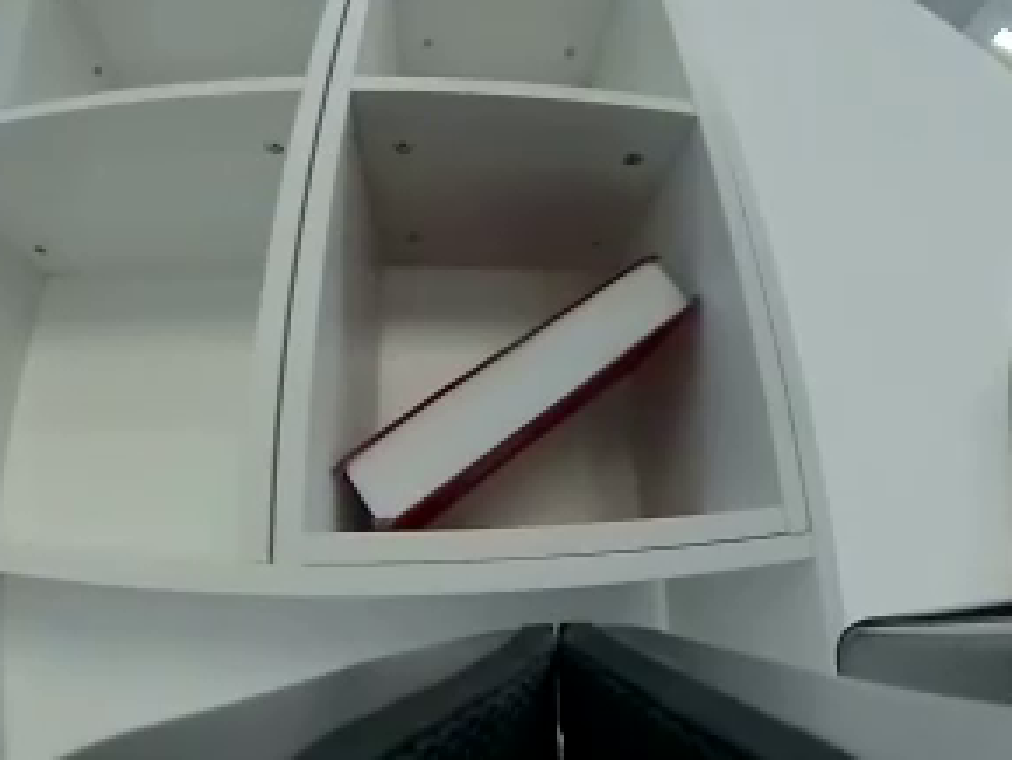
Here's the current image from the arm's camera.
What's the depth of the book in this frame?

It's 33.2 cm away.

How wide is the book from the gripper's point of view?

Maybe 6.0 cm.

